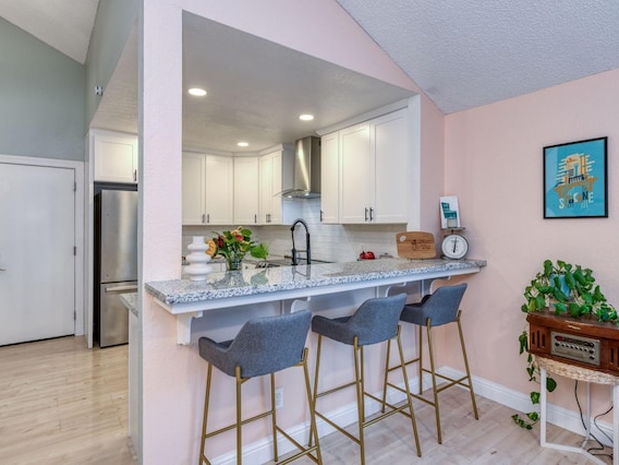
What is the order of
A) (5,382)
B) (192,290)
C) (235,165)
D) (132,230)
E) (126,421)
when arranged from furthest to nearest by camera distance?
(235,165), (132,230), (5,382), (126,421), (192,290)

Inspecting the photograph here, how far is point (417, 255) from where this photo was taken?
274cm

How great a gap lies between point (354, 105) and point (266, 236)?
2.91 metres

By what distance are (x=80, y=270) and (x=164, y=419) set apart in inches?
130

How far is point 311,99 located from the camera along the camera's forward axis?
9.42 feet

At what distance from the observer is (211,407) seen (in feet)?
6.04

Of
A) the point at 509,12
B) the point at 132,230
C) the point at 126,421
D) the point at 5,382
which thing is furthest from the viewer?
the point at 132,230

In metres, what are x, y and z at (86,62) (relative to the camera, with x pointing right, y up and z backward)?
(-2.51, 1.91, -4.09)

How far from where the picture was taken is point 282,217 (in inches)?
179

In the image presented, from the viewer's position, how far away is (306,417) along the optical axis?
221 cm

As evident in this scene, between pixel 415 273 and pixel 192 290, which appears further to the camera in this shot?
pixel 415 273

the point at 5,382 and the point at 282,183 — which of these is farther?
the point at 282,183

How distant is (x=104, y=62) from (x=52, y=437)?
266 cm

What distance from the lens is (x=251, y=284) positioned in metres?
1.61

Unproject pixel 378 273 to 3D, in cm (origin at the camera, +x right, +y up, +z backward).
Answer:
(39, -23, -203)

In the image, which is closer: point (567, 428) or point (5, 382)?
point (567, 428)

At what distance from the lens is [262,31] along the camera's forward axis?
1961 mm

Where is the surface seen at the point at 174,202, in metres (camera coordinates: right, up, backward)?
(-0.62, 0.14, -1.68)

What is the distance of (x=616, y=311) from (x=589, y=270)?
0.25m

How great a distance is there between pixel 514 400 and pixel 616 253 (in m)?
1.22

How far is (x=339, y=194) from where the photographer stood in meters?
3.54

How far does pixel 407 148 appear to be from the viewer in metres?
2.86

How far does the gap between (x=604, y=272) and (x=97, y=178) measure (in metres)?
4.42
